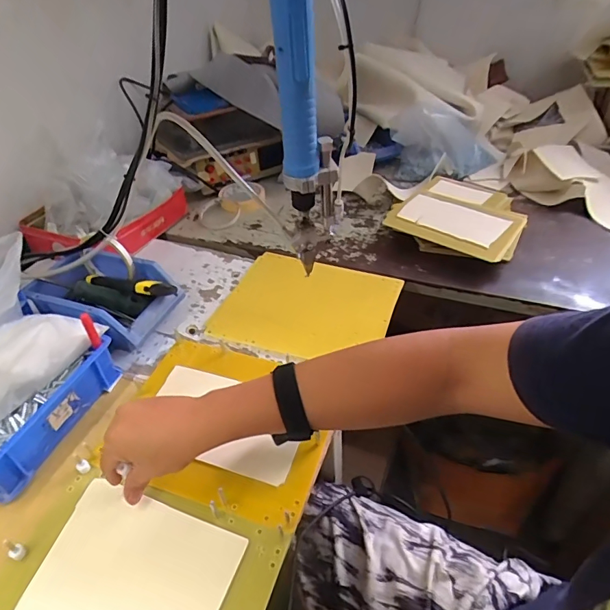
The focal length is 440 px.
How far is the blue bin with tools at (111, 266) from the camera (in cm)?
63.4
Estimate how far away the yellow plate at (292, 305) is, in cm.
66.6
